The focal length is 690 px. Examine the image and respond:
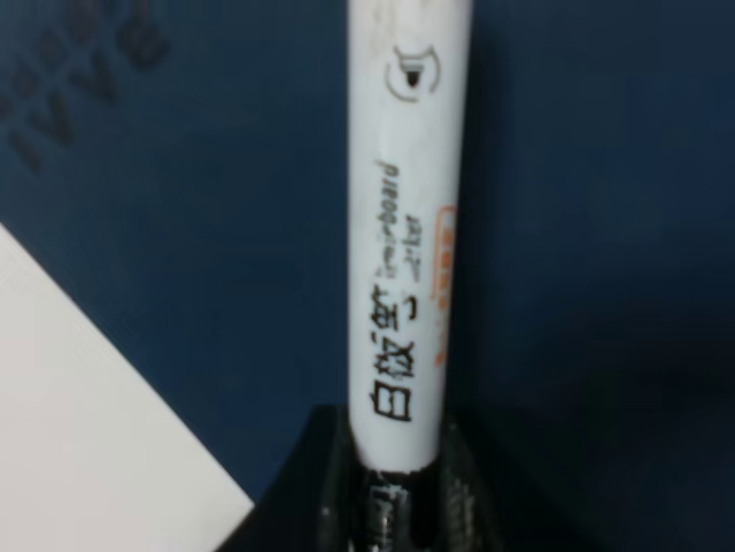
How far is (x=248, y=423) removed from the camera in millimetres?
168

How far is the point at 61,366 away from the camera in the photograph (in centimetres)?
17.6

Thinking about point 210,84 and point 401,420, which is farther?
point 210,84

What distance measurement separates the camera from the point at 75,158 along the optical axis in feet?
0.493

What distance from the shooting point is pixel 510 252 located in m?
0.144

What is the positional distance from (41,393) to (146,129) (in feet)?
0.258

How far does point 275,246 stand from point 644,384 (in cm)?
8.5

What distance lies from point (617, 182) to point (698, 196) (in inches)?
0.62

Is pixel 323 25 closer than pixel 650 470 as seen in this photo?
No

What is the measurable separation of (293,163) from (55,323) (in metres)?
0.076

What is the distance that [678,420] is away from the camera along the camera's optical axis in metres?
0.150

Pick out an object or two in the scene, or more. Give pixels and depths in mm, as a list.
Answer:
- single pen [410,230]: 92 mm

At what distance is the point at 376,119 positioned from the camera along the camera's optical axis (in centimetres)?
8.9

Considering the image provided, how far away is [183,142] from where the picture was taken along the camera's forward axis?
0.477ft

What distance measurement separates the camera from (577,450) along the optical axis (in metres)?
0.156

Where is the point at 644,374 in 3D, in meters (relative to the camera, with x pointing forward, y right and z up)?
(0.148, 0.059, -0.020)

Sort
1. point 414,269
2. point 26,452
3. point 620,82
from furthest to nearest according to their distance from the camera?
point 26,452 > point 620,82 > point 414,269

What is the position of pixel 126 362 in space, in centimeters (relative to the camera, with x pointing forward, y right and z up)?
(17.1, -5.9, -2.0)
